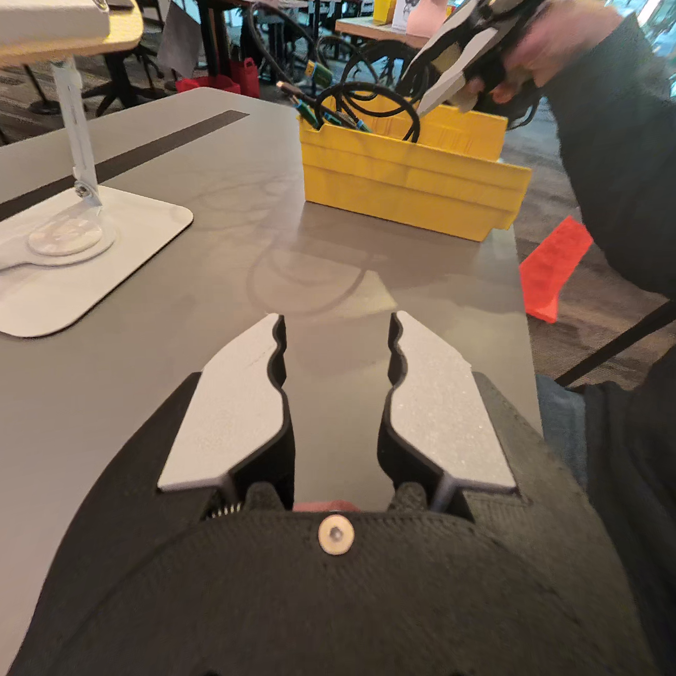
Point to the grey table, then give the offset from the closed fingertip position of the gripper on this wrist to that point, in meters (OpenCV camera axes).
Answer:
(183, 365), offset (-0.128, 0.034, 0.091)

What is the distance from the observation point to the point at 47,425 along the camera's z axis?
19.5 cm

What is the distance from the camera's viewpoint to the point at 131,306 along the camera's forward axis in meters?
0.265

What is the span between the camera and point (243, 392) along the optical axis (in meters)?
0.083

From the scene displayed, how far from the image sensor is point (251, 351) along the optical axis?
9.9 centimetres

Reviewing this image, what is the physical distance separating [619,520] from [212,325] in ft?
1.153

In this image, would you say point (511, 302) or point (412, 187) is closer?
point (511, 302)

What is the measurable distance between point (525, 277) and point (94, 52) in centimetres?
156.8

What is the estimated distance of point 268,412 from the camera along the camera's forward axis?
7.7 centimetres

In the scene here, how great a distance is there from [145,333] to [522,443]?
282mm

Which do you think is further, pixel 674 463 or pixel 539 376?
pixel 539 376

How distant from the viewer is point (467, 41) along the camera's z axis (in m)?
0.347

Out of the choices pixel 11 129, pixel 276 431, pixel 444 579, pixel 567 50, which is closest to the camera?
pixel 444 579

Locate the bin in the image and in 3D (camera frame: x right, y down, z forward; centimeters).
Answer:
[402, 183], at (8.3, -19.8, 36.4)

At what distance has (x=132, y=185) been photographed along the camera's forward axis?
39.5 cm

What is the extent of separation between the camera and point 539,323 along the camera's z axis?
1.392 m

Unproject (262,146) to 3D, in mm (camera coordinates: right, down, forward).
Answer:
(-140, -357, 530)

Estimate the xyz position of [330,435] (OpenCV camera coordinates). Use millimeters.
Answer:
(-6, 73, 213)

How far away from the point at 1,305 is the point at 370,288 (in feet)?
1.109
